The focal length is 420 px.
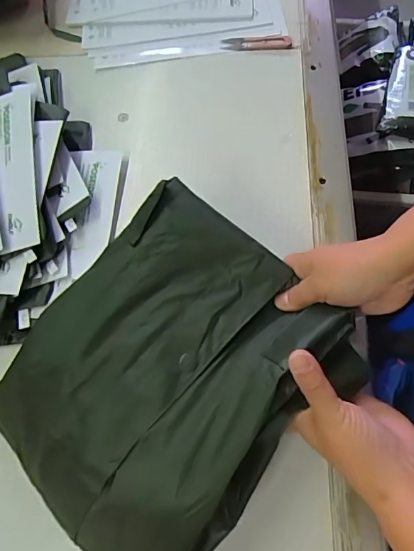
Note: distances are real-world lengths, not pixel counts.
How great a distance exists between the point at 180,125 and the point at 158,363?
13.08 inches

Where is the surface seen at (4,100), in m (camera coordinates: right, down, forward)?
(-0.248, -0.218, 0.525)

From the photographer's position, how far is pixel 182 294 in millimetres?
371

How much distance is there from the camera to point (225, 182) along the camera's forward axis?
1.706 ft

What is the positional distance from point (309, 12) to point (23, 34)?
1.427 feet

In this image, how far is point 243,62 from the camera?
0.564 meters

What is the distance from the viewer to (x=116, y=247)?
1.285 feet

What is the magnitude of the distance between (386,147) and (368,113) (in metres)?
0.108

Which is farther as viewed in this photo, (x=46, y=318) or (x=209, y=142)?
(x=209, y=142)

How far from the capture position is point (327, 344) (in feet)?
1.069

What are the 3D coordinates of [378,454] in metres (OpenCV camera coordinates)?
(0.114, 0.116, 0.288)

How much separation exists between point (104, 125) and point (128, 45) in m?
0.142

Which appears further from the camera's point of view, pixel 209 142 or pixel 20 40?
pixel 20 40

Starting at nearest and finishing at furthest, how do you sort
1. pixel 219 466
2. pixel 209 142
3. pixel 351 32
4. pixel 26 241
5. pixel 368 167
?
pixel 219 466
pixel 26 241
pixel 209 142
pixel 368 167
pixel 351 32

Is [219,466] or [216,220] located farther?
[216,220]

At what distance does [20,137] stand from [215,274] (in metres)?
0.312

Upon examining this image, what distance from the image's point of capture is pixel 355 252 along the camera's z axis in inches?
12.75

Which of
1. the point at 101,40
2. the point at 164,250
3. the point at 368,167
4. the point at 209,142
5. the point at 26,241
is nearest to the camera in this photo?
the point at 164,250

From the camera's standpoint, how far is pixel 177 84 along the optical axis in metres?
0.560

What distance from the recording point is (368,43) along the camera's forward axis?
1000 millimetres

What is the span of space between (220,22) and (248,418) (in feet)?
1.808

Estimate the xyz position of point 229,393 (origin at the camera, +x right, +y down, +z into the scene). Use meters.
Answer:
(0.019, 0.087, 0.335)

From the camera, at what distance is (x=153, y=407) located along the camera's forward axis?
349 mm
